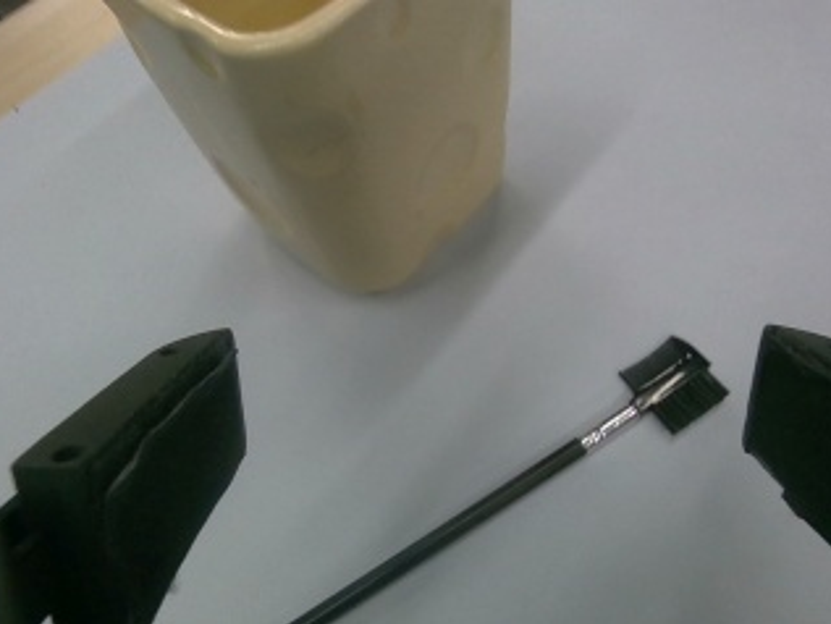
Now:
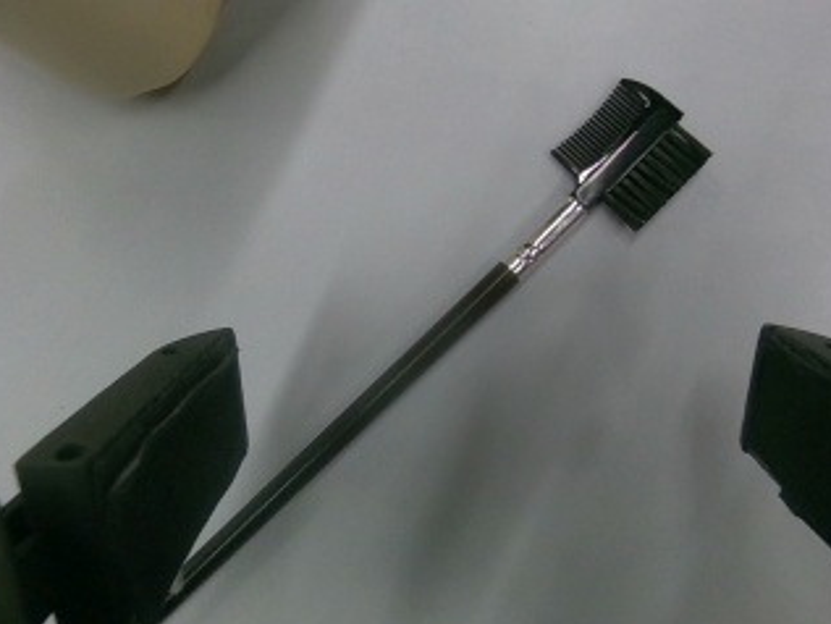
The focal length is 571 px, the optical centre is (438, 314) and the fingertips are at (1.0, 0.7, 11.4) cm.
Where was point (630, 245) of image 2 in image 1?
[669, 444]
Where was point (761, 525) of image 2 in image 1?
out of view
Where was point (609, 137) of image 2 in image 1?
[659, 370]
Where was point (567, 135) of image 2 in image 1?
[631, 364]
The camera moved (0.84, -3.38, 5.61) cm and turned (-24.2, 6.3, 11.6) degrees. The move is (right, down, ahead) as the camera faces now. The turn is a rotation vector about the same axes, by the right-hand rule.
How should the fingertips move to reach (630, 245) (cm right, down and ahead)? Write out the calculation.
In image 1: (669, 444)
Lens distortion: small
With the camera's turn undone = (669, 444) rotated by (24.2, -6.3, -11.6) degrees = (597, 158)
Shift in y = 158 − 245 = -87 px
Pixels from centre = 158 − 314 = -156 px
Depth = (focal length × move down − pixels from centre × move ahead) ÷ shift = (571 × (-3.38) − (-156) × 5.61) ÷ (-87) = (-1929.98 − (-875.16)) ÷ (-87) = -1054.82 ÷ (-87) = 12.1 cm
Right of the camera = (x − centre x) × depth ÷ focal length = (630 − 438) × 12.1 ÷ 571 = 4.1 cm
Down from the camera = (y − centre y) × depth ÷ focal length = (245 − 314) × 12.1 ÷ 571 = -1.5 cm
From the fingertips = (right, down, depth) − fingertips = (4.1, -1.5, 12.1) − (1.0, 0.7, 11.4) = (3.1, -2.2, 0.7) cm
Between the fingers? no
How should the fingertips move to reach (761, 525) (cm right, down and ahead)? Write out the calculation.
In image 1: out of view, so can't triangulate
Estimated depth ≈ 12.4 cm
Right of the camera = (x − centre x) × depth ÷ focal length = (761 − 438) × 12.4 ÷ 571 = 7.0 cm
Down from the camera = (y − centre y) × depth ÷ focal length = (525 − 314) × 12.4 ÷ 571 = 4.6 cm
From the fingertips = (right, down, depth) − fingertips = (7.0, 4.6, 12.4) − (1.0, 0.7, 11.4) = (6.0, 3.9, 1.0) cm
Between the fingers? no
